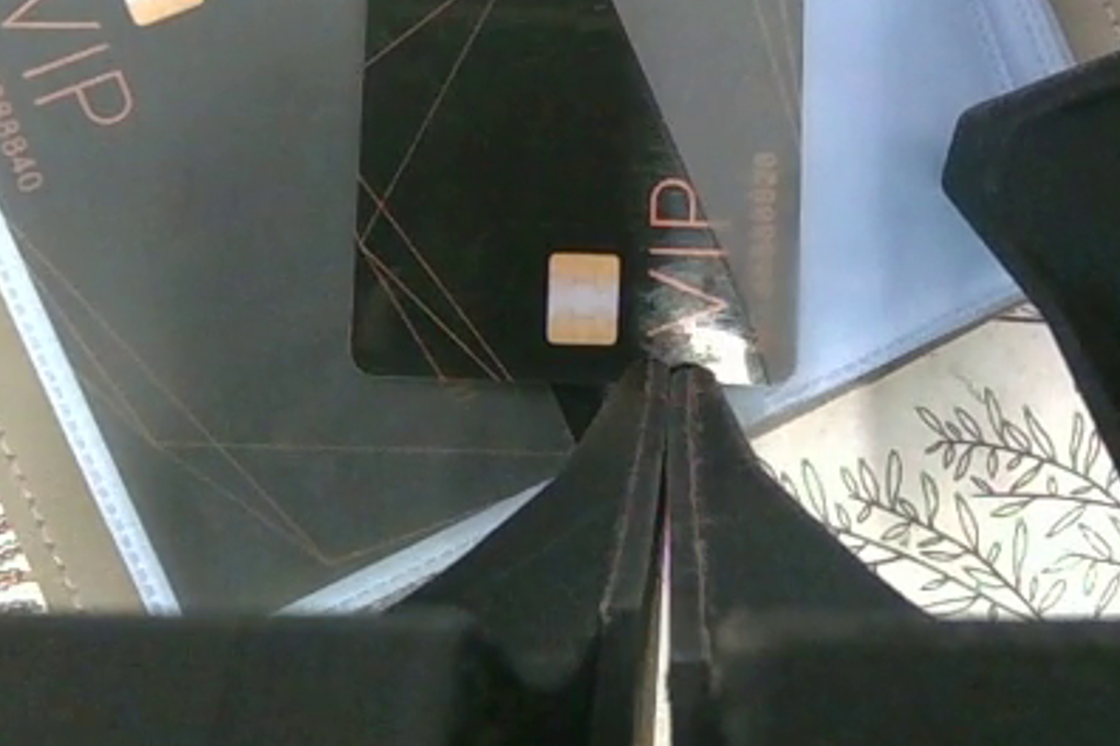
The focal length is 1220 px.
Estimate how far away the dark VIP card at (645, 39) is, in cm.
14.8
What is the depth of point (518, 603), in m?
0.079
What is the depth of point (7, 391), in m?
0.150
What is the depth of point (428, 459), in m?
0.143
